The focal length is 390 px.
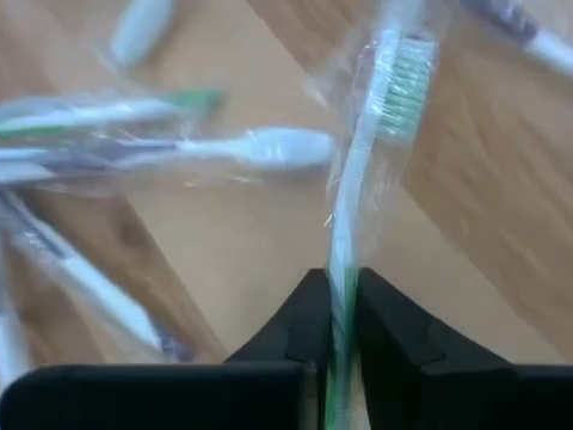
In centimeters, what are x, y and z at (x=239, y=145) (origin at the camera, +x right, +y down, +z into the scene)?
(-1.7, -2.5, 14.1)

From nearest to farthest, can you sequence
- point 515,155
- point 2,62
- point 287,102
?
1. point 515,155
2. point 287,102
3. point 2,62

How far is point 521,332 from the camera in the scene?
11.9 centimetres

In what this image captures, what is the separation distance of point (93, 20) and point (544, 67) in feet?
0.592

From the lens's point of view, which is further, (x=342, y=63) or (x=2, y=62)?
(x=2, y=62)

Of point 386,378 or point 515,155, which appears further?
point 515,155

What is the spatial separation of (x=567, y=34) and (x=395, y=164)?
73mm

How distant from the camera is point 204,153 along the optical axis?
14.4 centimetres

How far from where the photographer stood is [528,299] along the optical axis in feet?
0.392

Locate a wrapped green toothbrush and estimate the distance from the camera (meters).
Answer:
(373,155), 0.134 meters

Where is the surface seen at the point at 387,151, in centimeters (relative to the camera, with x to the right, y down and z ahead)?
(3.6, -2.2, 13.4)

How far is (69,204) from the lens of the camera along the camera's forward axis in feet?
0.511

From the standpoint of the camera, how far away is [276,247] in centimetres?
14.0

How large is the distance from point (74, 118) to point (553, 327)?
0.604 feet

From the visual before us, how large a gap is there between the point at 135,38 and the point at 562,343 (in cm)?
19.1

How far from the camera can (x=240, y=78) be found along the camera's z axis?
0.498ft

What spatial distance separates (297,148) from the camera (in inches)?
5.32

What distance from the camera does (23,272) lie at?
157 mm
